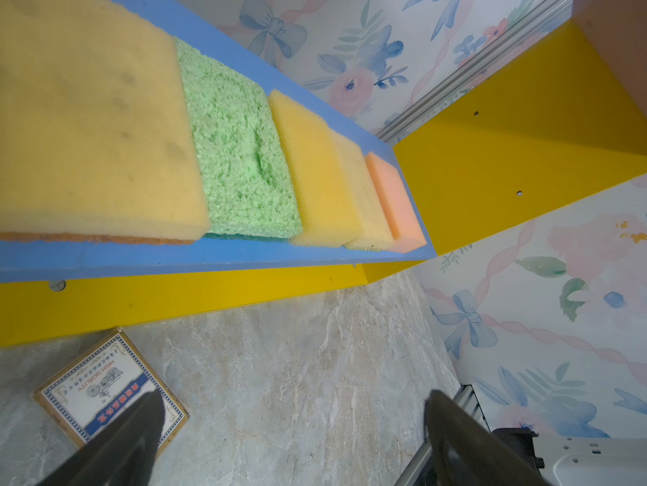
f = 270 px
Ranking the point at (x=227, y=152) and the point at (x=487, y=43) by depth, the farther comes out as the point at (x=487, y=43).
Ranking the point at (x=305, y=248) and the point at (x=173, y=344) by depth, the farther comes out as the point at (x=173, y=344).
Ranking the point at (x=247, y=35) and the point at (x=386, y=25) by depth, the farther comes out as the point at (x=386, y=25).
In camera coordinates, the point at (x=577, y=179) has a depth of 0.375 meters.
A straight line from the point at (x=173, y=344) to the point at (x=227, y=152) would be 0.180 meters long.
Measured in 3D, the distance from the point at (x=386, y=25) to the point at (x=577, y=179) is 0.465 meters.
